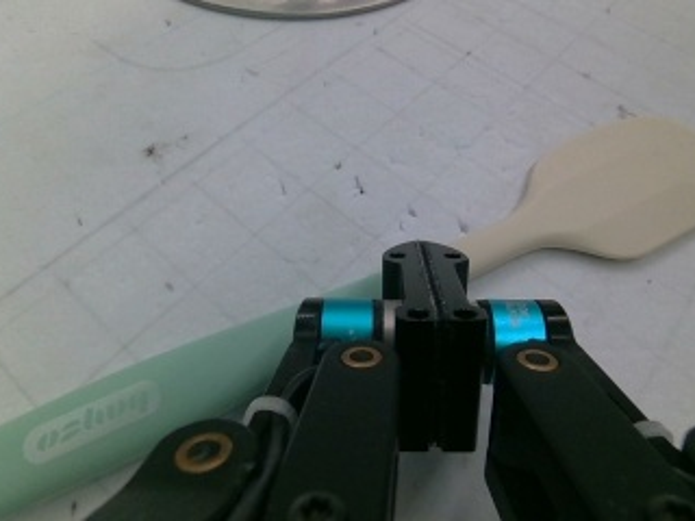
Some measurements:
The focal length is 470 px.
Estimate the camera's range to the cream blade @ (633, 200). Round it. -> 13 cm
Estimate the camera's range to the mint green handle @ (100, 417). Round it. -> 8 cm
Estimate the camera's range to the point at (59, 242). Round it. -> 12 cm
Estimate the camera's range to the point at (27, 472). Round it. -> 8 cm
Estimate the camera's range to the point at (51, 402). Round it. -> 10 cm
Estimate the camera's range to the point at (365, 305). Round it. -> 8 cm
